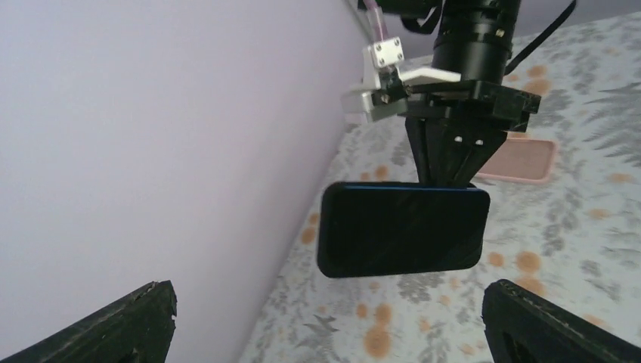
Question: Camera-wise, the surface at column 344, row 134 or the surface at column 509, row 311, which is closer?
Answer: surface at column 509, row 311

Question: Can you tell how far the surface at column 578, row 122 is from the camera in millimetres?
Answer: 494

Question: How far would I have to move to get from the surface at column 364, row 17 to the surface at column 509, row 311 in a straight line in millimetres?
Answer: 869

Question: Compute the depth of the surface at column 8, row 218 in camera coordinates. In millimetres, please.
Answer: 386

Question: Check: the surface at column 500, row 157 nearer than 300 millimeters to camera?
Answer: No.

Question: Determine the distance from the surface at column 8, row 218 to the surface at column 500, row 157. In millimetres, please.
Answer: 688

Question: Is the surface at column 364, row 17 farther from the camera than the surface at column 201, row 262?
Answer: Yes.

